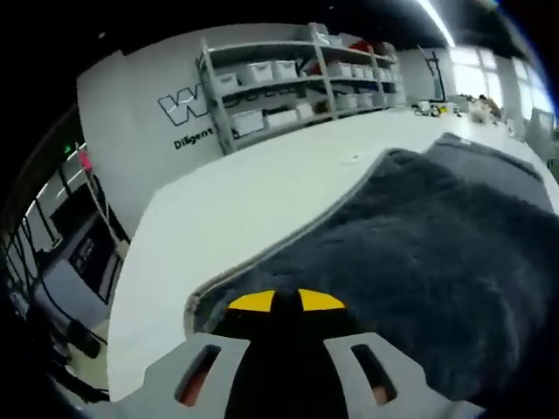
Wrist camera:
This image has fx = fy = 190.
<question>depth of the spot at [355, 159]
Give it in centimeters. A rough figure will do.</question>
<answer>36 cm</answer>
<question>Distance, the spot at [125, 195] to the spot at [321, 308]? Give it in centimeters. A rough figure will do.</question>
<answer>280 cm</answer>
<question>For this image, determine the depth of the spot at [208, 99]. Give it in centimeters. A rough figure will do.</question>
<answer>219 cm</answer>
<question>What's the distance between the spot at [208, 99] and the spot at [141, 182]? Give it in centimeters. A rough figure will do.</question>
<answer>150 cm</answer>
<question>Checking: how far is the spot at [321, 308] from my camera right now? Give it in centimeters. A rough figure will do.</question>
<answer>9 cm</answer>
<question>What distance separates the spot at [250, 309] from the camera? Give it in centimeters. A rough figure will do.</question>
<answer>9 cm</answer>
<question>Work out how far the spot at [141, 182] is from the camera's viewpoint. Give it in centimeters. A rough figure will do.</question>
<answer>198 cm</answer>
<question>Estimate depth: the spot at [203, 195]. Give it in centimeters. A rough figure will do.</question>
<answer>40 cm</answer>
